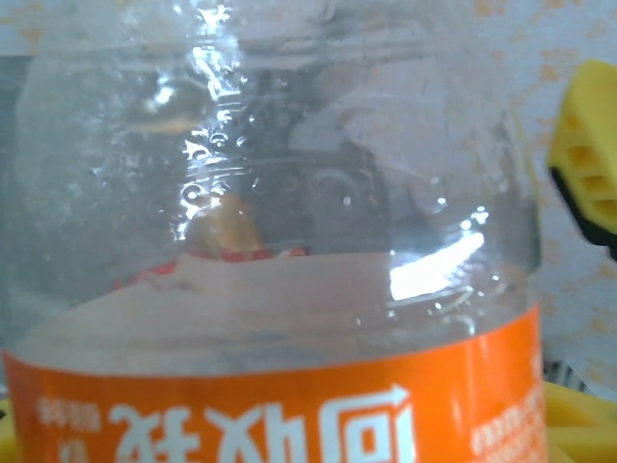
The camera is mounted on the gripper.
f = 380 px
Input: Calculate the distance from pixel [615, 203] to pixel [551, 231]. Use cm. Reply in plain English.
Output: The distance of pixel [615, 203] from pixel [551, 231] is about 52 cm.
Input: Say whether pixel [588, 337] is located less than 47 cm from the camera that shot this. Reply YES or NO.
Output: NO.
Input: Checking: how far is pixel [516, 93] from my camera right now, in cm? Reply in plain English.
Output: Pixel [516, 93] sits 57 cm from the camera.
